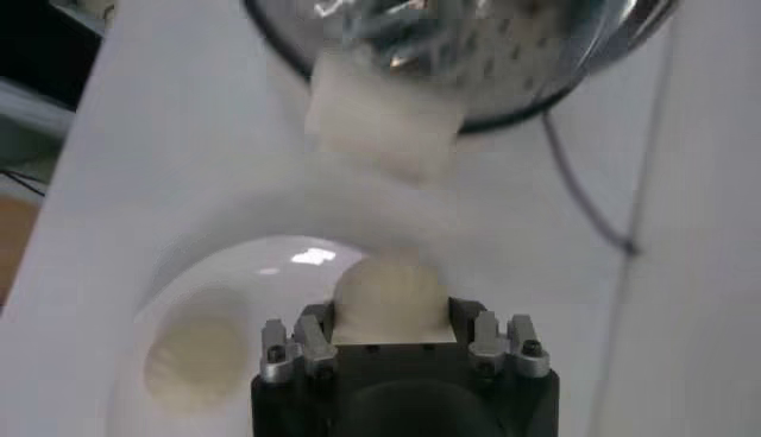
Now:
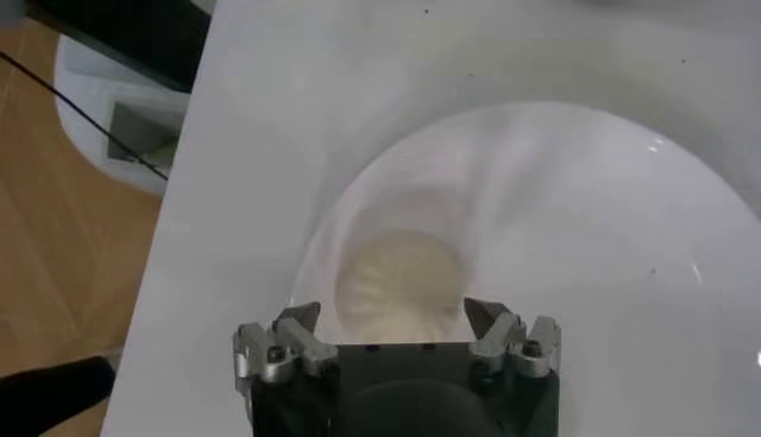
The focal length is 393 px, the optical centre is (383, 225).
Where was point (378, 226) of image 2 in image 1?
[184, 313]
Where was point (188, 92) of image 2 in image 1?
[74, 110]
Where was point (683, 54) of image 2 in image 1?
[419, 198]
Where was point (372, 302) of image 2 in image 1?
[162, 376]
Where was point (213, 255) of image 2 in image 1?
[53, 326]
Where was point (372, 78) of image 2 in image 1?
[196, 196]
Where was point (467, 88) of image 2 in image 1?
[267, 210]
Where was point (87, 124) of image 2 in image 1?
out of view
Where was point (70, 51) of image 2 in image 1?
out of view
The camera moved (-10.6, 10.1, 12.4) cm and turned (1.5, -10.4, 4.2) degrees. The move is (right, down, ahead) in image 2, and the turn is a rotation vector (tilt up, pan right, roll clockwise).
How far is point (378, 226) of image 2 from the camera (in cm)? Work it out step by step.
Match in image 1: (184, 313)
Lens distortion: small
Without the rotation = (184, 313) rotated by (-1.5, 10.4, -4.2) degrees = (273, 328)
Disparity in x = 273 - 378 = -105 px
Pixels from centre = 273 - 383 = -110 px
Depth = (focal length · move right - pixels from centre · move ahead) / disparity = (393 · (-10.6) - (-110) · 12.4) / (-105) = (-4165.8 - (-1364)) / (-105) = -2801.8 / (-105) = 26.7 cm
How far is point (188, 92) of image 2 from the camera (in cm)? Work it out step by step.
Match in image 1: (74, 110)
Lens distortion: small
Without the rotation = (74, 110) rotated by (-1.5, 10.4, -4.2) degrees = (171, 151)
Disparity in y = 151 - 92 = 59 px
Pixels from centre = 151 - 225 = -74 px
Depth = (focal length · move down - pixels from centre · move ahead) / disparity = (393 · 10.1 - (-74) · 12.4) / 59 = (3969.3 - (-917.6)) / 59 = 4886.9 / 59 = 82.8 cm
